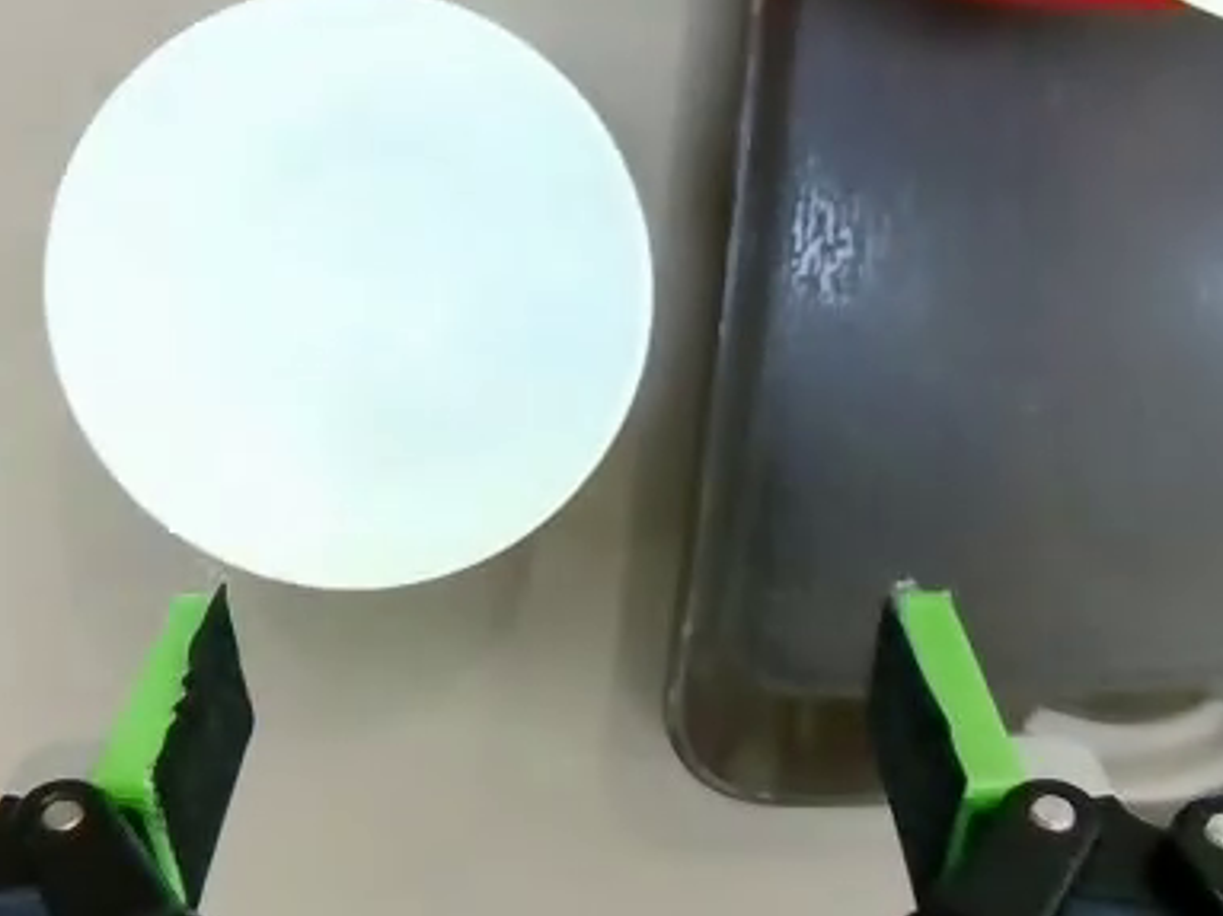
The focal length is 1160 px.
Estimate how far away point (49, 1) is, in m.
0.247
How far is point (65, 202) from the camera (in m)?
0.204
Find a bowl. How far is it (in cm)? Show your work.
Position in the image: (346, 285)
Edges: (46, 287), (653, 287)
Size in the image = 653 - 46 = 607 px
Real size ~ 11.5 cm
Depth = focal length * real size / size in the image = 1160 * 11.5 / 607 = 22.0 cm
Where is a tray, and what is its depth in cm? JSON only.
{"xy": [1103, 378], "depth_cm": 27.4}
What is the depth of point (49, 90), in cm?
25.0
